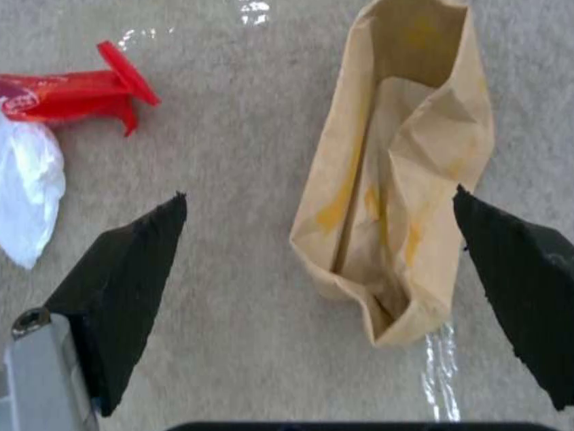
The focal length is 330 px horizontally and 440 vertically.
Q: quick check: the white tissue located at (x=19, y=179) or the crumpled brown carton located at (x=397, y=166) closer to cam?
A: the crumpled brown carton
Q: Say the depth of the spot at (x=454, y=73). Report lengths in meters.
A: 0.194 meters
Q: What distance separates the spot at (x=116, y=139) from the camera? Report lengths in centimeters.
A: 30.2 centimeters
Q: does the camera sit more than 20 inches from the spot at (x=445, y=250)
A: no
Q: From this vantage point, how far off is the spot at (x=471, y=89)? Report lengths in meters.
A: 0.209 meters
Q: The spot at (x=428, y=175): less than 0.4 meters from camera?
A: yes
